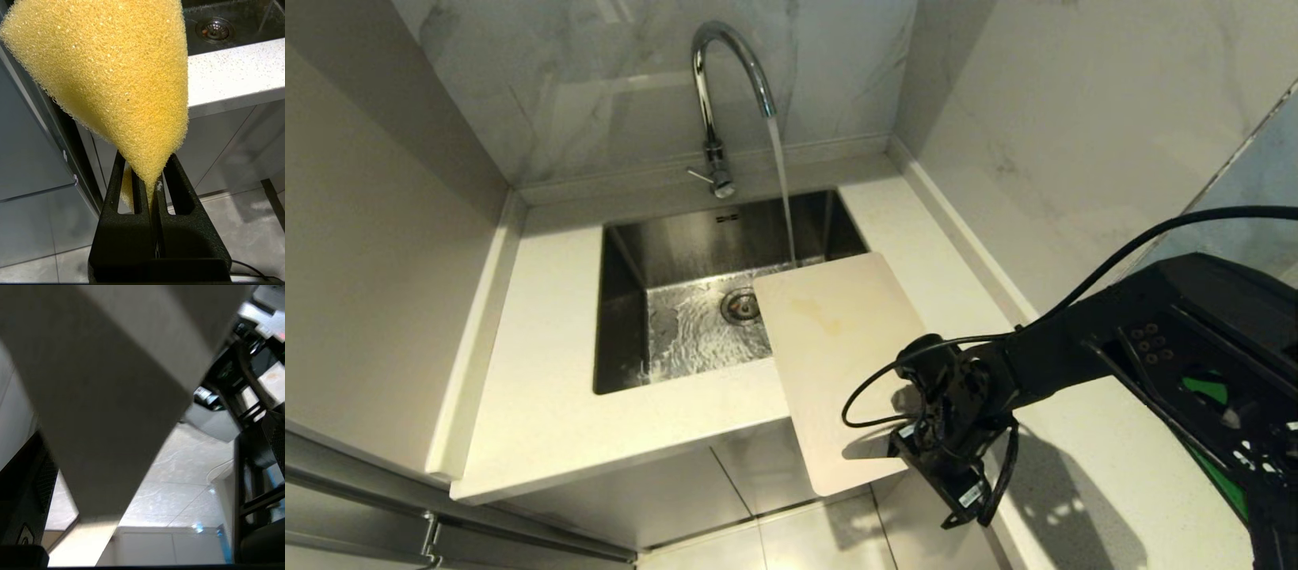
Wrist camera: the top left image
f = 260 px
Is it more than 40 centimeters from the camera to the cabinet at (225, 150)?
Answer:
Yes.
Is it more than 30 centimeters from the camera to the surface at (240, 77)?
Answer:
Yes.
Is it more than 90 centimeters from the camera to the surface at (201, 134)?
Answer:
No.
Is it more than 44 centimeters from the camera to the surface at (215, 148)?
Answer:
Yes.
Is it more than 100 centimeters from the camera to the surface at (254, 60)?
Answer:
No.
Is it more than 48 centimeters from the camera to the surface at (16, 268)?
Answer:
Yes.
